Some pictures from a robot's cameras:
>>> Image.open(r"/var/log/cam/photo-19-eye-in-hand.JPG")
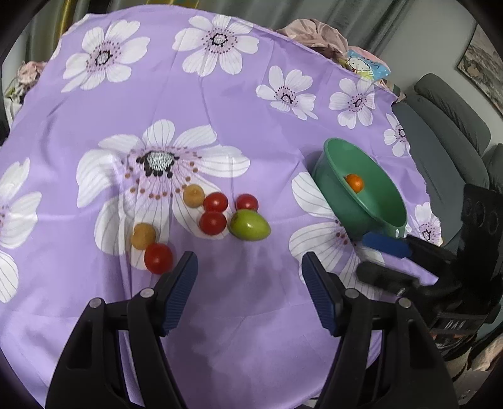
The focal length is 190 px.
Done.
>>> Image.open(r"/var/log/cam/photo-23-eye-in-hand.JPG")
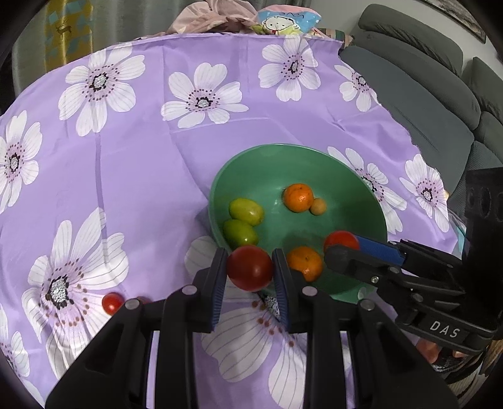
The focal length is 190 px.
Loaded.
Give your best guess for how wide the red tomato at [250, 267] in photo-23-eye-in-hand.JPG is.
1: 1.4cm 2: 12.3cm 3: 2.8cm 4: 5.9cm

3

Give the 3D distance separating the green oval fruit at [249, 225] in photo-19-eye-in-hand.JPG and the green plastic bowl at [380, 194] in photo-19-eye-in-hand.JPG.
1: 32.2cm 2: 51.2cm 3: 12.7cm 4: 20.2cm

1

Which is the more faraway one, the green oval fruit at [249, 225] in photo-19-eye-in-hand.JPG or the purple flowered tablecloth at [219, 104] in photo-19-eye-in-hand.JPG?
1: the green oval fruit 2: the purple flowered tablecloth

2

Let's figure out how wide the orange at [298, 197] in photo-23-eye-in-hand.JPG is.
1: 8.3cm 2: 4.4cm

2

